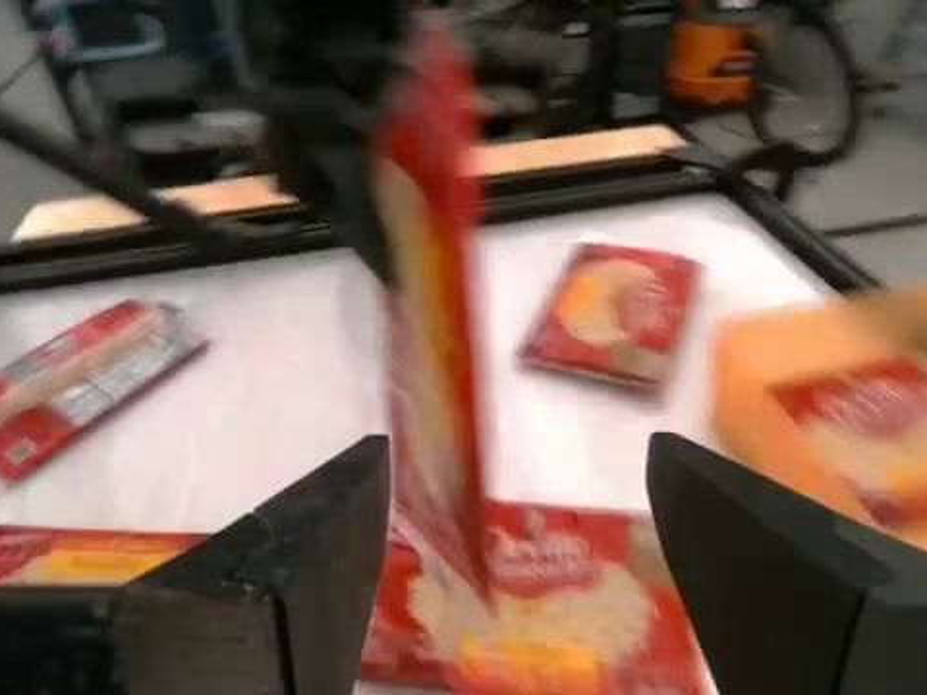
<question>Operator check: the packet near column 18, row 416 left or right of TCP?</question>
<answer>left</answer>
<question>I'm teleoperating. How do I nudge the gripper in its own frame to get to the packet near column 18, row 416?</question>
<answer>300mm to the left, 127mm down, 268mm forward</answer>
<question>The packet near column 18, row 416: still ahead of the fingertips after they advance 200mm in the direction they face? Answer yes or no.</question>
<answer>yes</answer>
